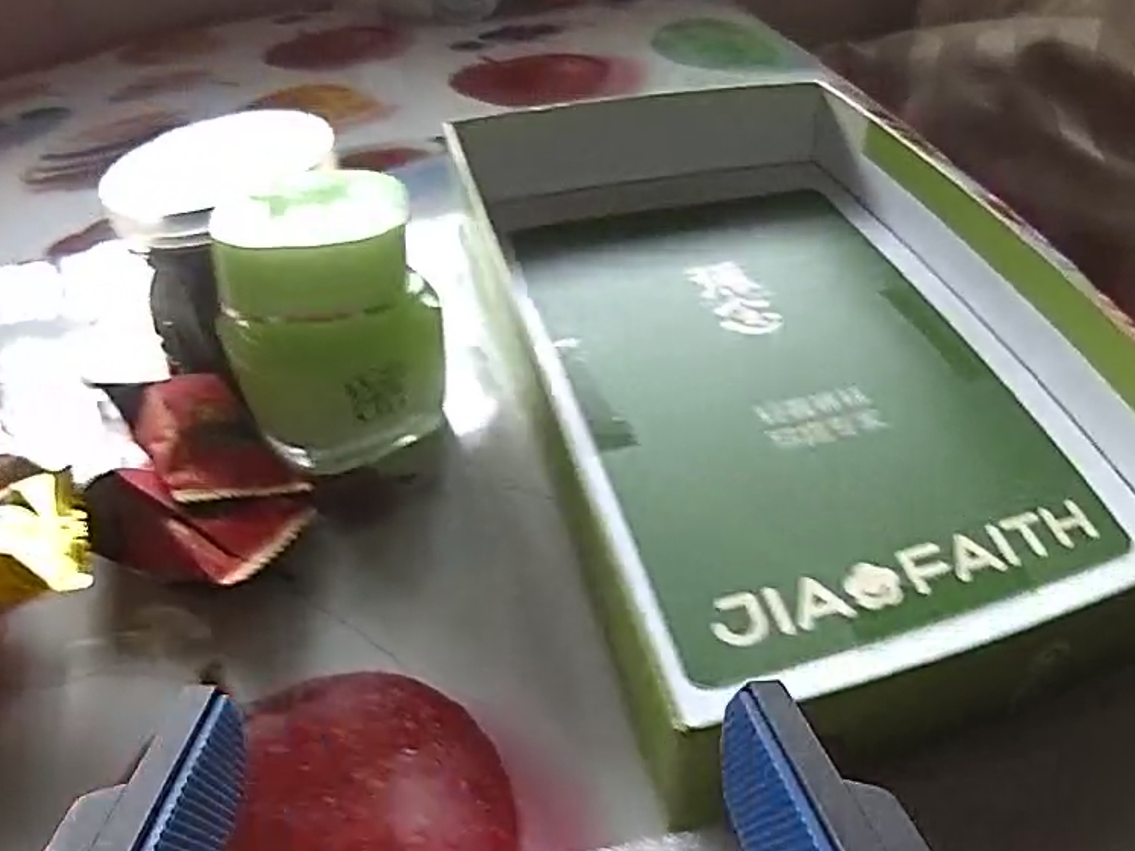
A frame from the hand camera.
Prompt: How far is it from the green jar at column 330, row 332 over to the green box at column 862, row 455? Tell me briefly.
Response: About 13.3cm, straight-line.

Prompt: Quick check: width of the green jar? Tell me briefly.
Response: Somewhere near 5.2cm.

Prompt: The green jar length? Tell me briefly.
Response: Probably 7.3cm.

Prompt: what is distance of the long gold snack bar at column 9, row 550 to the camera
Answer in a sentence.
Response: The long gold snack bar at column 9, row 550 sits about 18.0cm away.

